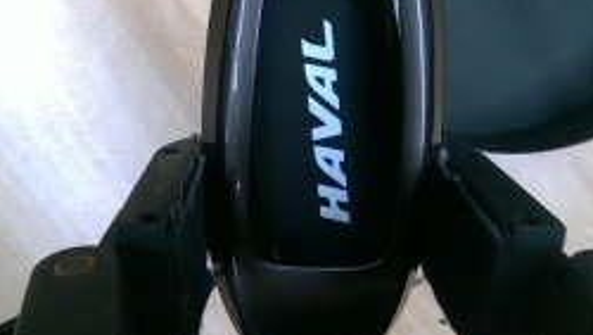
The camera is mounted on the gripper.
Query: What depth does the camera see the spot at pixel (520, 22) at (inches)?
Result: 7.4 in
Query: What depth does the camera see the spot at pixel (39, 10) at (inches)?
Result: 6.4 in
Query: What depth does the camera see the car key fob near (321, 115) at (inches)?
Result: 3.1 in
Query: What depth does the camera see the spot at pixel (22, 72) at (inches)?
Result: 6.6 in
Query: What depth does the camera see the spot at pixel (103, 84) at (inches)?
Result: 6.8 in
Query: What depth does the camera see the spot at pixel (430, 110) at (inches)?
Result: 3.1 in
